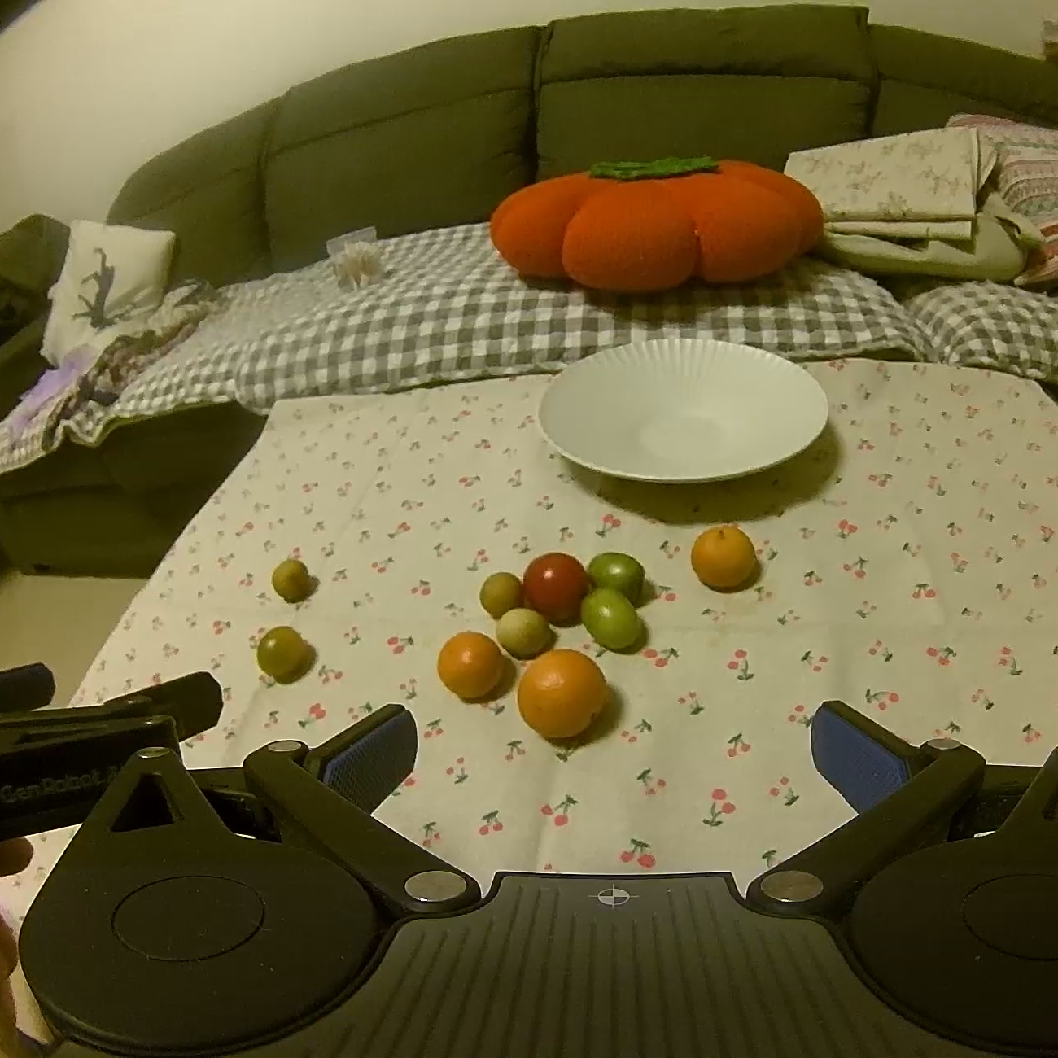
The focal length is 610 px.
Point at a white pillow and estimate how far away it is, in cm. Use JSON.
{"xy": [133, 266], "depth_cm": 88.1}
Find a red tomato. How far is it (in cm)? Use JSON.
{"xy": [553, 578], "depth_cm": 32.5}
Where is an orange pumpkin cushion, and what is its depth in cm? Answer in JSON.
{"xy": [621, 225], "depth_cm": 49.7}
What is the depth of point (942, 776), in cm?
7.6
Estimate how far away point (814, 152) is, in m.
0.73
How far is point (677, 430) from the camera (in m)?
0.47
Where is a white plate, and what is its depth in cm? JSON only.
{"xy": [675, 409], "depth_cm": 48.3}
